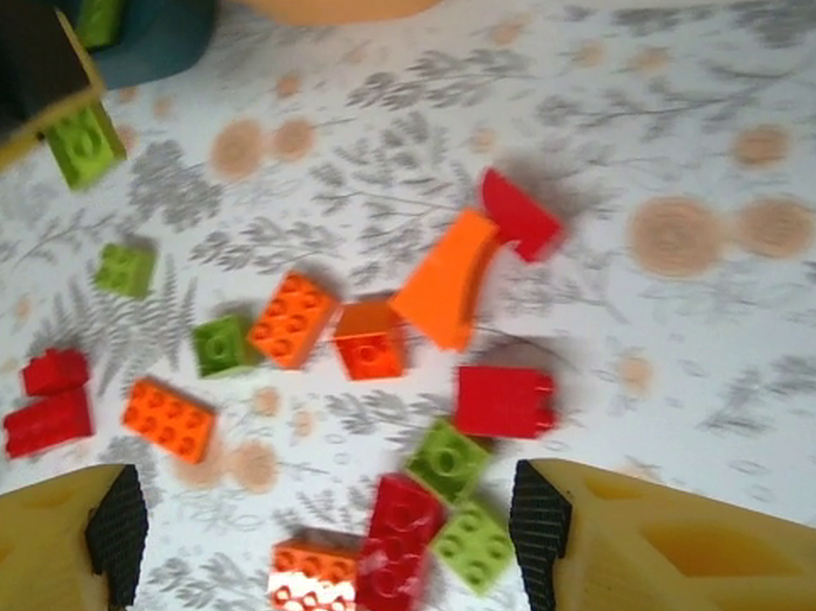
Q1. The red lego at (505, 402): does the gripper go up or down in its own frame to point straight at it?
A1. In the gripper frame, pointing straight at the red lego at (505, 402) requires the gripper to move down.

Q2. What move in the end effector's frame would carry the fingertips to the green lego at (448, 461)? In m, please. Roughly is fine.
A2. In the end effector's own frame, reaching the green lego at (448, 461) takes a move of 0.06 meters to the right, 0.16 meters down and 0.18 meters forward.

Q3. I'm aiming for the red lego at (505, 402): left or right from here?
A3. Right, judging by the image.

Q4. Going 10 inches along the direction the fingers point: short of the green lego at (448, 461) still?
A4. Nope

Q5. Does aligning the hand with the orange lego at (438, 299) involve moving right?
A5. Yep

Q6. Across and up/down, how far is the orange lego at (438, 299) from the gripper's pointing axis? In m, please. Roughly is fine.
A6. It's 0.06 meters to the right and 0.09 meters down in the gripper's frame.

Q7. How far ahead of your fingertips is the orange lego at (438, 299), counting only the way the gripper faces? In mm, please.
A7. 211 millimeters ahead.

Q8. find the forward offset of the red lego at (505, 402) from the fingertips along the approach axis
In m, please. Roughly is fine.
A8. 0.17 meters more.

